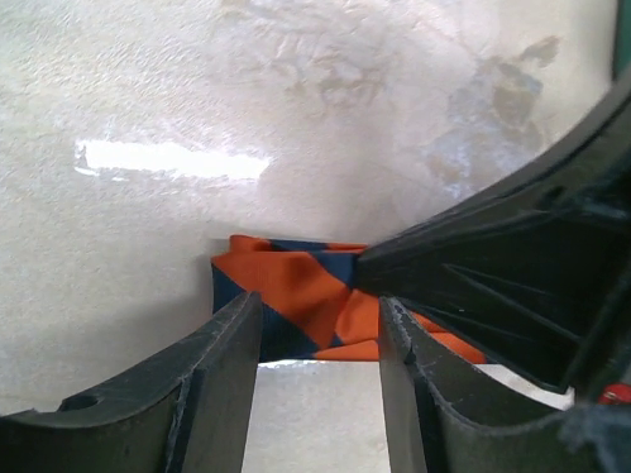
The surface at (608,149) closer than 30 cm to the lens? Yep
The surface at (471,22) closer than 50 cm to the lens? Yep
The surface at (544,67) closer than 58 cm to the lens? Yep
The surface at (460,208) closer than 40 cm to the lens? Yep
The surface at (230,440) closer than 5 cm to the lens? Nope
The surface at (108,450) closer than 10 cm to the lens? Yep
